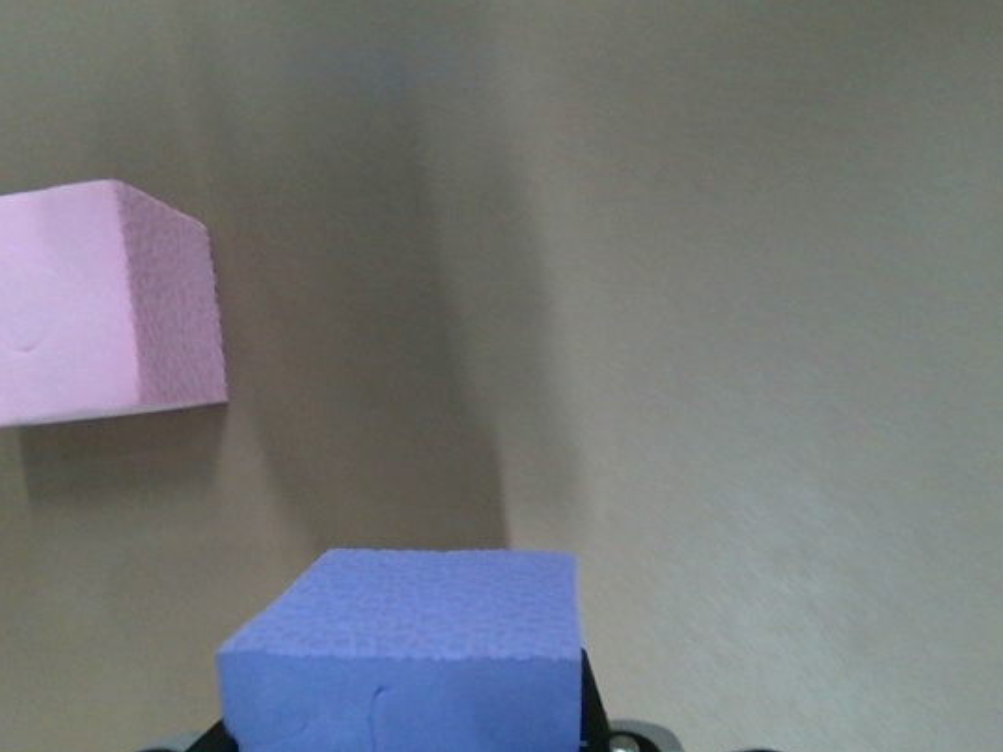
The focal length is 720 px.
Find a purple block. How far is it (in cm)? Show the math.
Pixel: (403, 691)
Edges: (222, 707), (578, 707)
Span in the image = 578 - 222 = 356 px
Physical span ≈ 5.5 cm
Depth = focal length · physical span / span in the image = 720 · 5.5 / 356 = 11.1 cm
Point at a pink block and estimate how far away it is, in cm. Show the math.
Pixel: (54, 305)
Edges: (39, 190), (70, 418)
Span in the image = √((70 - 39)² + (418 - 190)²) = 230 px
Physical span ≈ 5.9 cm
Depth = focal length · physical span / span in the image = 720 · 5.9 / 230 = 18.5 cm
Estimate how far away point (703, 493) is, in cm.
22.7
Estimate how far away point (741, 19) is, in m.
0.22
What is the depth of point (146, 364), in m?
0.19
